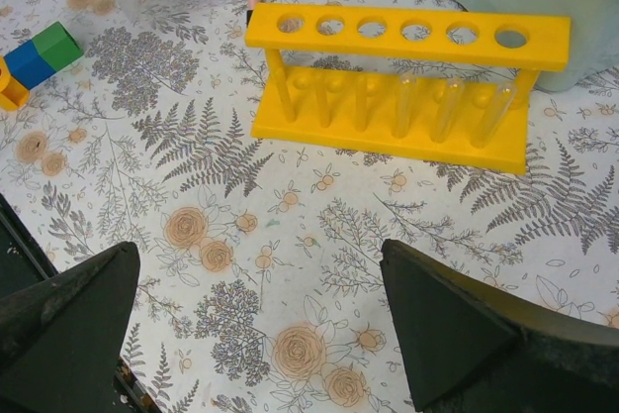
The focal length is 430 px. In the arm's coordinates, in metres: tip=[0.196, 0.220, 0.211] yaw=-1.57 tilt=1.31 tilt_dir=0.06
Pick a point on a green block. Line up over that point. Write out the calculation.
Green block: at (60, 51)
Where the gripper would land: (320, 328)
Offset right in the image ≈ -0.275 m
Offset up in the image ≈ 0.307 m
Image right, in the arm's axes = (cos(yaw), sin(yaw)) = (cos(-1.57), sin(-1.57)) = (0.001, -1.000)
Image up, in the arm's axes = (-sin(yaw), cos(yaw)) = (1.000, 0.001)
Move = offset right × image right + offset up × image up = -0.275 × (0.001, -1.000) + 0.307 × (1.000, 0.001) = (0.307, 0.275) m
Goal = tip + move = (0.196, 0.220) + (0.307, 0.275) = (0.503, 0.495) m
Distance to move = √(0.307² + 0.275²) = 0.412 m
Lined up before the move (within 0.02 m)? 0.412 ≥ 0.02, so no
